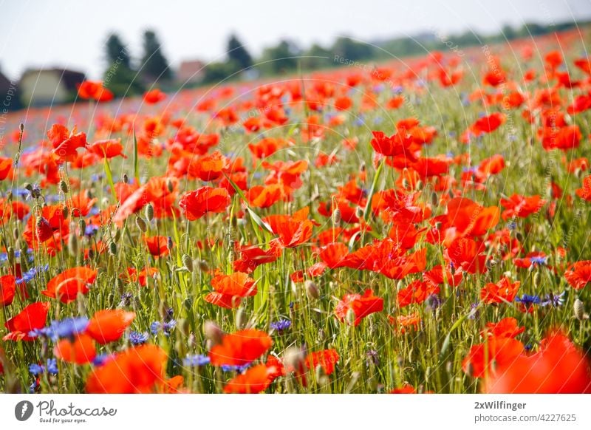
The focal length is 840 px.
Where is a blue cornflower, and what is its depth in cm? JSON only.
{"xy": [61, 328], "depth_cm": 67.2}
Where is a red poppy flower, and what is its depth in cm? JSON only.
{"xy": [130, 372], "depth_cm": 63.8}
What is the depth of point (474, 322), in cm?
77.5
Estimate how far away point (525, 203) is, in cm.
86.1
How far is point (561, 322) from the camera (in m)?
0.825
